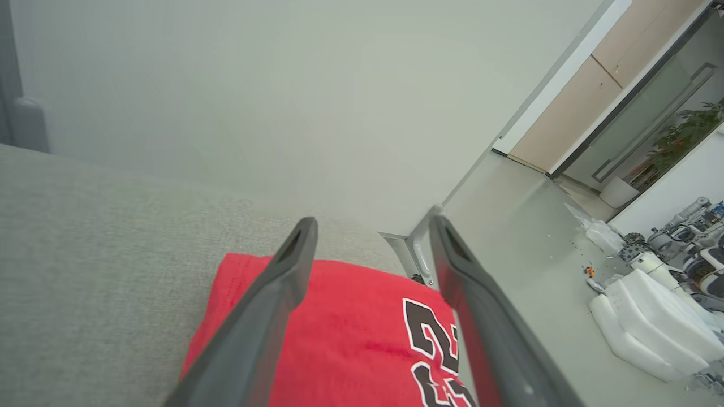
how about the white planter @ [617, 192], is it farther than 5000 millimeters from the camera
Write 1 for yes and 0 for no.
0
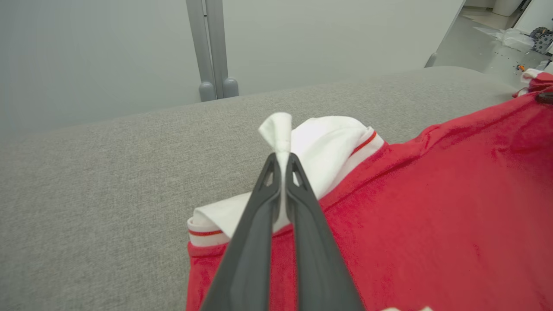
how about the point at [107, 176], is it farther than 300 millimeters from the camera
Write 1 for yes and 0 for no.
0
